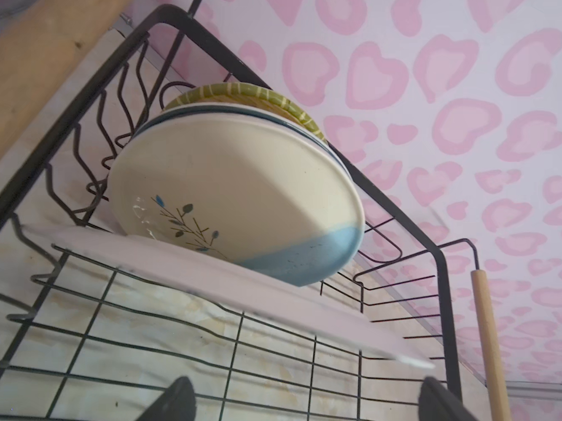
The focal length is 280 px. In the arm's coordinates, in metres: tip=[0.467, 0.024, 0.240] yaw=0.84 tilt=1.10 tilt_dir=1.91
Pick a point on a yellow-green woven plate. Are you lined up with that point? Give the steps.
Yellow-green woven plate: pixel (237, 92)
Where the gripper would land if lowered vertically: (118, 381)
Gap right in the picture ≈ -0.008 m (as if seen from straight overhead; perspective puts the point's pixel right of the landing spot)
Gap up in the picture ≈ 0.173 m
Picture right, in the arm's axes = (cos(yaw), sin(yaw)) = (cos(0.84), sin(0.84)) = (0.667, 0.745)
Picture up, in the arm's axes = (-sin(yaw), cos(yaw)) = (-0.745, 0.667)
Move = gap right · picture right + gap up · picture up = -0.008 · (0.667, 0.745) + 0.173 · (-0.745, 0.667) = (-0.134, 0.109) m
New position = tip + move = (0.467, 0.024) + (-0.134, 0.109) = (0.333, 0.133) m
Distance to move = √((-0.134)² + 0.109²) = 0.173 m
Lined up (within 0.02 m)? 0.173 ≥ 0.02, so no
